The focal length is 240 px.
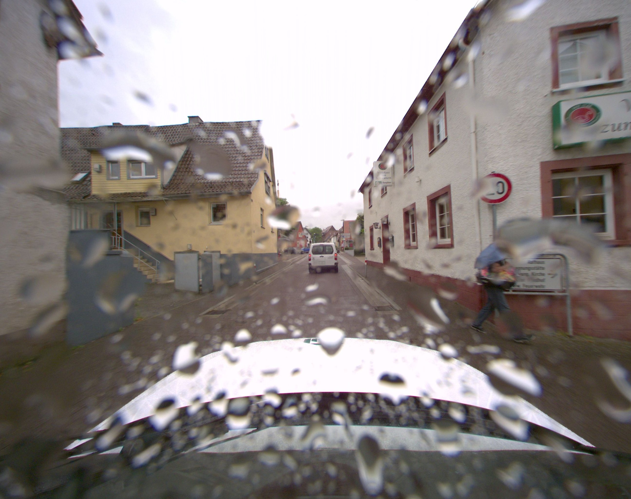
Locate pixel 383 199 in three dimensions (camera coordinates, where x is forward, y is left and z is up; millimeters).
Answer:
(12608, -3396, 2571)

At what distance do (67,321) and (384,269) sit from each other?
11873 mm

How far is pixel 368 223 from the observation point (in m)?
17.0

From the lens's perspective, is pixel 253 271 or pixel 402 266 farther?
pixel 253 271

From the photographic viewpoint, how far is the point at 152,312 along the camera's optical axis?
613cm

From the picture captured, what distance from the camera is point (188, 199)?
41.4 ft

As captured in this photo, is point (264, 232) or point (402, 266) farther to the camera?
point (264, 232)

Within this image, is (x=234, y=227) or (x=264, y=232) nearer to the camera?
(x=234, y=227)

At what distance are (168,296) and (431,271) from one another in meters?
8.98

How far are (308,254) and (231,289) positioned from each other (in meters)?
5.12

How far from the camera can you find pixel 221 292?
8577 millimetres

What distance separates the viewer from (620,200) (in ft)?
13.9

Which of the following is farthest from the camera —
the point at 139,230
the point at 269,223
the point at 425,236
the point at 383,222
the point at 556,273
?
the point at 269,223

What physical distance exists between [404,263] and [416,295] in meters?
2.85

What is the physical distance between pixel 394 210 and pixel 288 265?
11559mm

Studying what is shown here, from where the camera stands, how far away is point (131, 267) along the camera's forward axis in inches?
199

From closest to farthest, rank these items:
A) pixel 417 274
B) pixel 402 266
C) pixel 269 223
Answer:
1. pixel 417 274
2. pixel 402 266
3. pixel 269 223

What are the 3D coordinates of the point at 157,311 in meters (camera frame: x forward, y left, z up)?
(6.19, 4.25, -1.65)

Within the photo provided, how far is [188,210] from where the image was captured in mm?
12656

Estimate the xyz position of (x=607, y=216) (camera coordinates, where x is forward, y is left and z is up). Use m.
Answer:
(4.42, -5.38, 0.58)

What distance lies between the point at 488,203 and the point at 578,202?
4.35ft

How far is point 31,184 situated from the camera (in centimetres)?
329

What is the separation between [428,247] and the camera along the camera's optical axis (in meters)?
7.34
